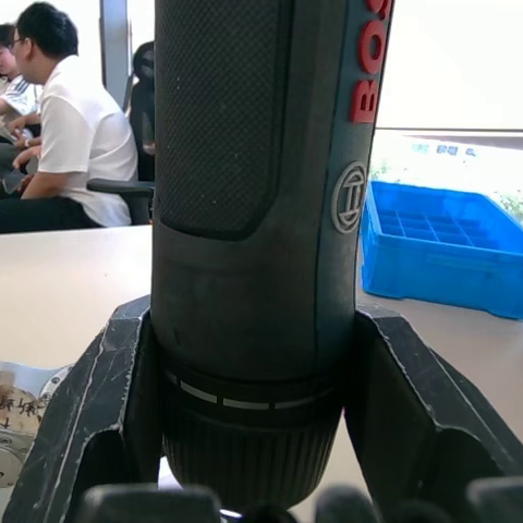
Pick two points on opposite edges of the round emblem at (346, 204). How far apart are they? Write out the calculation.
Physical size ≈ 1.1 cm
Edges: (343, 233), (352, 162)
Apparent size = sqrt((352 - 343)^2 + (233 - 162)^2) = 72 px
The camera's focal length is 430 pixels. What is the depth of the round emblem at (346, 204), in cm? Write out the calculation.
Depth = focal length * physical size / apparent size = 430 * 1.1 / 72 = 6.6 cm
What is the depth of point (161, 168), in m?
0.068
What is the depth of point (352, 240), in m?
0.068
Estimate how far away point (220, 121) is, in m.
0.061
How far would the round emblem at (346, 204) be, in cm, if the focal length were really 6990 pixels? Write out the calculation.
Depth = focal length * physical size / apparent size = 6990 * 1.1 / 72 = 106.8 cm
